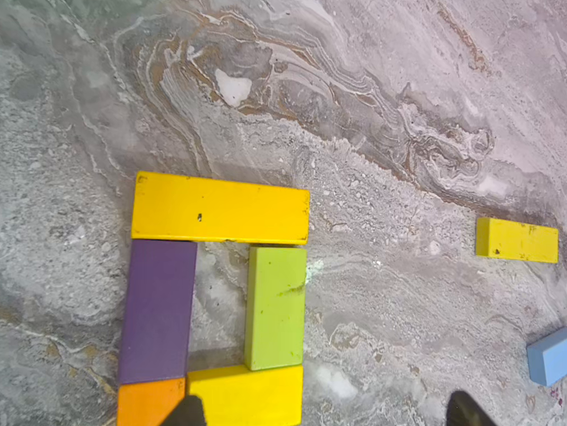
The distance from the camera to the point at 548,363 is 29.3 centimeters.
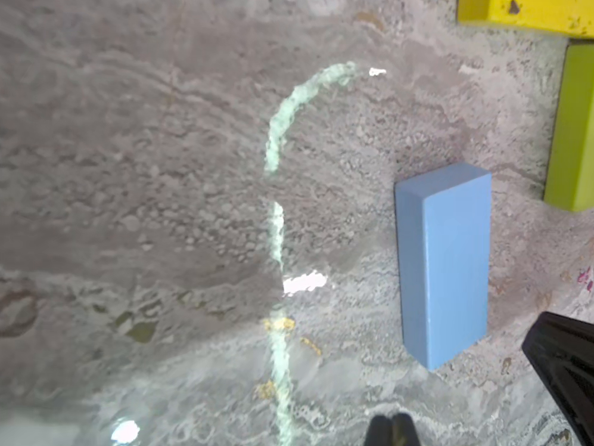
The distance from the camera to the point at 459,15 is 10.8 centimeters.
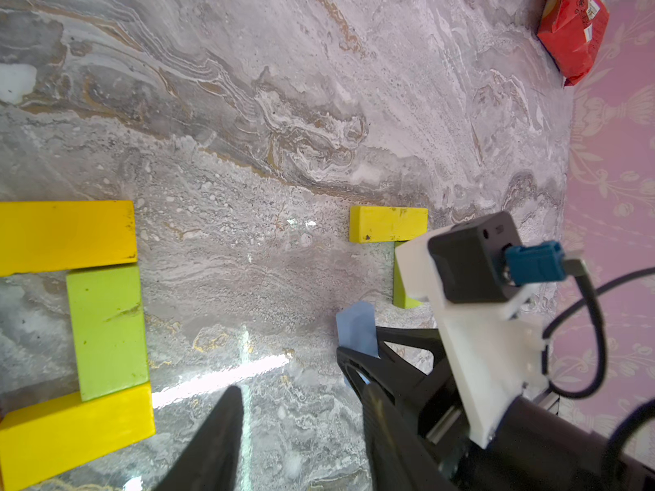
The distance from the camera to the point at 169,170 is 15.2 centimeters.
